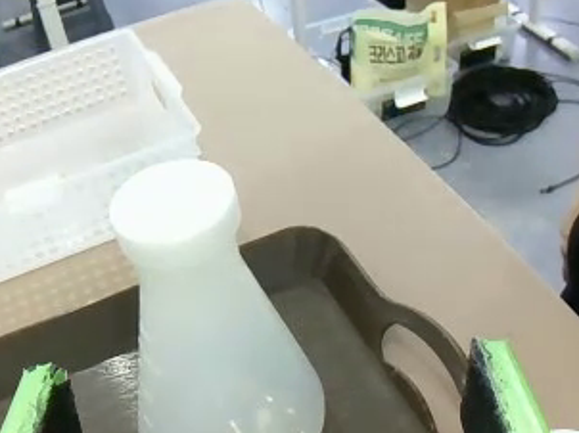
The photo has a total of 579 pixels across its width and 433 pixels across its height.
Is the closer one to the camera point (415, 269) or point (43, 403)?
point (43, 403)

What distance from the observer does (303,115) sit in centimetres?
61.3

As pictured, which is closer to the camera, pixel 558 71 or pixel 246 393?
pixel 246 393

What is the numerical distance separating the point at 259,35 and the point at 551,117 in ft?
5.022

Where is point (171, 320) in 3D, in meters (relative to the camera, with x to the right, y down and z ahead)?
(-0.048, 0.043, 0.280)

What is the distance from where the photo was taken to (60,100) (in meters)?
0.629

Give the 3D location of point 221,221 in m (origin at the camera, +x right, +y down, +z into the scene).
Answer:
(-0.025, 0.002, 0.254)

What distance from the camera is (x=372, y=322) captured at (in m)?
0.413

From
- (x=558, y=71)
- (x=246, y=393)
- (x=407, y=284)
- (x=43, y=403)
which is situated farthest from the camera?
(x=558, y=71)

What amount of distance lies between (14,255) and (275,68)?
32.5 centimetres

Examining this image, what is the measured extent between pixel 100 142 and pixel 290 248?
255 mm

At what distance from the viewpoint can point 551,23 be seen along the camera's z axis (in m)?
2.474

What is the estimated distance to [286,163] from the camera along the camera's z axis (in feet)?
1.856

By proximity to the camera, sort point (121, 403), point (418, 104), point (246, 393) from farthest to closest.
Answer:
point (418, 104), point (121, 403), point (246, 393)

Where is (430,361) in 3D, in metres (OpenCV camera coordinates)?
(0.081, 0.083, 0.390)

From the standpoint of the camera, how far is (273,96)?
64.4 centimetres

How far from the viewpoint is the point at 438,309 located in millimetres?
435

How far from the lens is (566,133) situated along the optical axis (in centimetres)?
196.1

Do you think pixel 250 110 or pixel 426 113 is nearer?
pixel 250 110

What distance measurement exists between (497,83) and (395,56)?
39.7cm

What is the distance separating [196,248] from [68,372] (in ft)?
0.726

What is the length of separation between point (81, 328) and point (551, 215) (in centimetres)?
152.3

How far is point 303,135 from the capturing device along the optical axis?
59.0 centimetres
